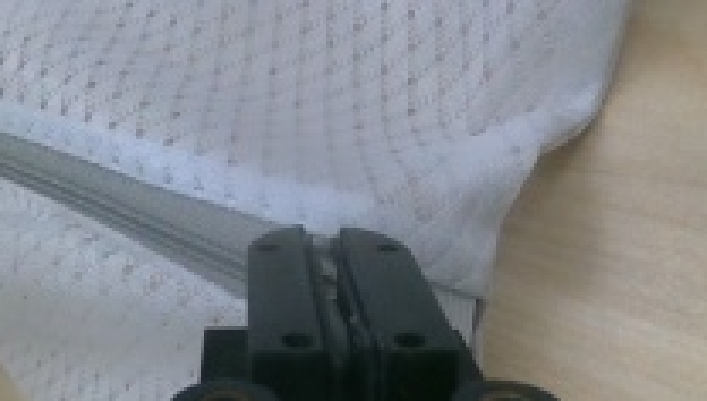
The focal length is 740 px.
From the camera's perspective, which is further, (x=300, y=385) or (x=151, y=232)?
(x=151, y=232)

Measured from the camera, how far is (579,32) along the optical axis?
0.147 metres

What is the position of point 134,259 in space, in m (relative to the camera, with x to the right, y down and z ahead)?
(-0.050, 0.014, 0.165)

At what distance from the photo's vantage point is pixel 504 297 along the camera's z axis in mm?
147

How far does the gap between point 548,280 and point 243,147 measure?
6.9 centimetres

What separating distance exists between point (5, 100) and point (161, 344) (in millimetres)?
75

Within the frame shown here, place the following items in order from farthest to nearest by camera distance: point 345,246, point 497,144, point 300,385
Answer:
point 497,144 > point 345,246 > point 300,385

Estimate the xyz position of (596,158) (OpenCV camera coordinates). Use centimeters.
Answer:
(4.6, -0.8, 15.0)

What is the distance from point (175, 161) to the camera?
161mm

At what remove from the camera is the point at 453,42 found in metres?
0.162

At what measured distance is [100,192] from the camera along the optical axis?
0.547ft

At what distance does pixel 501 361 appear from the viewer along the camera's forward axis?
0.145 metres

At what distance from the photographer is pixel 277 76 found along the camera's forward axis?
0.173 meters

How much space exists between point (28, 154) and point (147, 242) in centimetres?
4.2

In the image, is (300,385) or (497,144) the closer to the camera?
(300,385)

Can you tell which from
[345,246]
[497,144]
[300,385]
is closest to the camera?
[300,385]

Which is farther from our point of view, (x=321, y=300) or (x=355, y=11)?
(x=355, y=11)

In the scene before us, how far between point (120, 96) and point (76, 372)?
0.070 m

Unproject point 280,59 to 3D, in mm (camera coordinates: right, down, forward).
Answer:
(-18, -33, 175)

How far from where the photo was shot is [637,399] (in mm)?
134

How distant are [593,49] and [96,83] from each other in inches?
4.38

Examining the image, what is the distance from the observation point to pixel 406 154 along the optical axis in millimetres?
152

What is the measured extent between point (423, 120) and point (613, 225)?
4.2 centimetres
